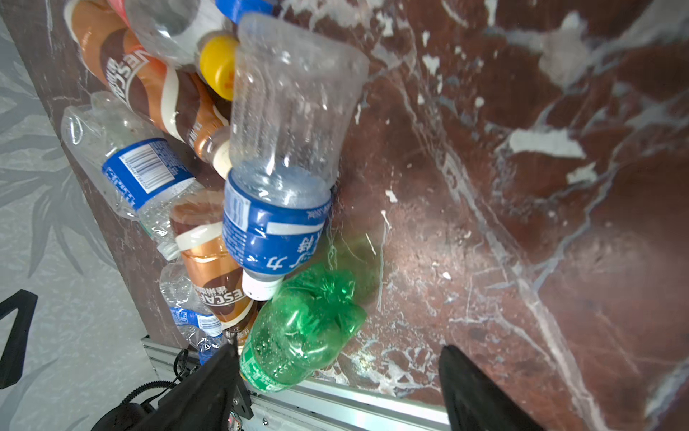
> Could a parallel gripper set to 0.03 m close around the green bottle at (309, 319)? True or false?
False
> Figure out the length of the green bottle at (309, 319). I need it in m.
0.109
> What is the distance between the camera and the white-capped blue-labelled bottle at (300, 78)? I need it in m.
0.099
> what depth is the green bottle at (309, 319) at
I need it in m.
0.140
